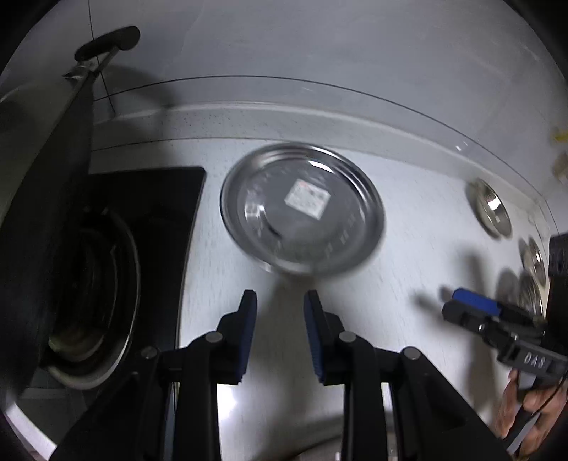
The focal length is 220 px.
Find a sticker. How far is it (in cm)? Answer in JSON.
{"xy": [302, 209], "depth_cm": 22.7}
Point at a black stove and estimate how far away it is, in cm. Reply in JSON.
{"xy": [149, 199], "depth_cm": 21.1}
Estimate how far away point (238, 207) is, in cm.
21.7
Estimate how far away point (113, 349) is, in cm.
13.3
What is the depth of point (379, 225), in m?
0.23
